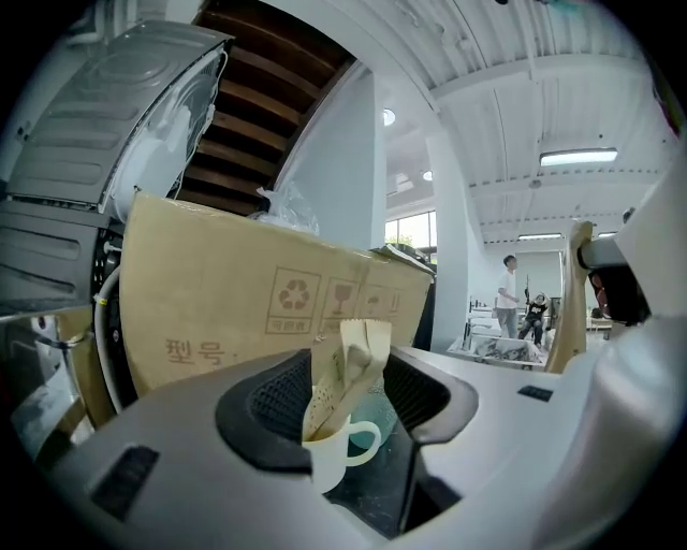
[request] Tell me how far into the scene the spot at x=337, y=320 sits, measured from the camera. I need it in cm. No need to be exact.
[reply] It's roughly 20 cm from the lens.
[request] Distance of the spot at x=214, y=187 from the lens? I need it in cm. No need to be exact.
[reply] Its depth is about 127 cm.
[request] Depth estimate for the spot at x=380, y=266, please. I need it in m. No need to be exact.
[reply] Somewhere near 0.24 m.
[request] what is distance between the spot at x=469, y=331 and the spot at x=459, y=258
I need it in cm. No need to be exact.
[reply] About 58 cm, straight-line.
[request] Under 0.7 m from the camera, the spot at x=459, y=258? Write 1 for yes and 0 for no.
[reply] 0
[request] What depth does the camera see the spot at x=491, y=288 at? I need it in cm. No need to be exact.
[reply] Roughly 437 cm from the viewpoint.
